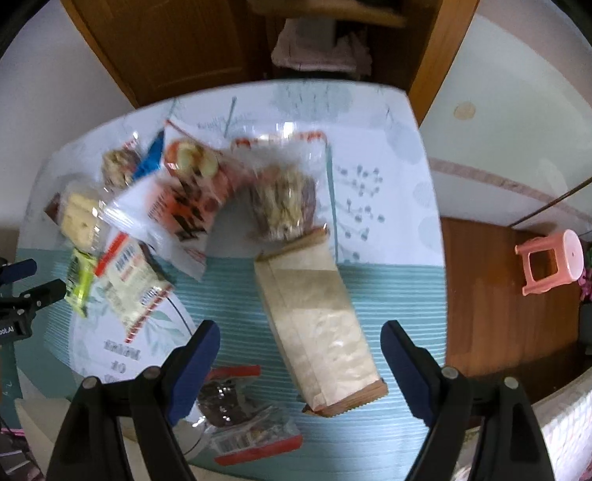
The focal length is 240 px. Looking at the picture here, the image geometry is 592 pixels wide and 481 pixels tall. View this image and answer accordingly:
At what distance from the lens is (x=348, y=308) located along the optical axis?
0.499ft

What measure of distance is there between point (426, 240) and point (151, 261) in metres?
0.228

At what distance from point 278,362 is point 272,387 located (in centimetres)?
2.1

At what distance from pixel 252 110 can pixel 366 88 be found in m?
0.129

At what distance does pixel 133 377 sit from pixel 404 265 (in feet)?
0.835

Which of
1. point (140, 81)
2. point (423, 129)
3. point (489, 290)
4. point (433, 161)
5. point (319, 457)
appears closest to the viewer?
point (319, 457)

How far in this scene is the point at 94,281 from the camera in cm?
18.3

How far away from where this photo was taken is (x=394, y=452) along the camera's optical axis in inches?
4.99

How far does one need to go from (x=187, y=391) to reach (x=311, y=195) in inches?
5.42

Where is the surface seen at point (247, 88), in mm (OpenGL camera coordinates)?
(-56, 177, -235)

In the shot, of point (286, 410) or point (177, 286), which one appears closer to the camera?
point (286, 410)

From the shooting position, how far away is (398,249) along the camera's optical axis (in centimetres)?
17.4

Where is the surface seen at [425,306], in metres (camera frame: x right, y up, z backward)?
(0.100, -0.049, -0.161)

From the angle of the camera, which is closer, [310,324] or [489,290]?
[310,324]

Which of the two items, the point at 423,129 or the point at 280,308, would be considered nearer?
the point at 280,308

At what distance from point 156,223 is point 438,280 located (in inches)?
8.40

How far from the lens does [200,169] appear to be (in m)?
0.146

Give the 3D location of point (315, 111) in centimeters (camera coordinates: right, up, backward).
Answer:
(1.9, 13.0, -21.6)

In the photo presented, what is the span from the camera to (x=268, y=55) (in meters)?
0.837

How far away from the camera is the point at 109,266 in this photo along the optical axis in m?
0.172

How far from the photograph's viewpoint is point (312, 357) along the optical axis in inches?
5.65

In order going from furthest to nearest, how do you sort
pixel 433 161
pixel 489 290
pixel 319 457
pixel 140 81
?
pixel 140 81 → pixel 489 290 → pixel 433 161 → pixel 319 457

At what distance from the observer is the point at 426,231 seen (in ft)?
0.580
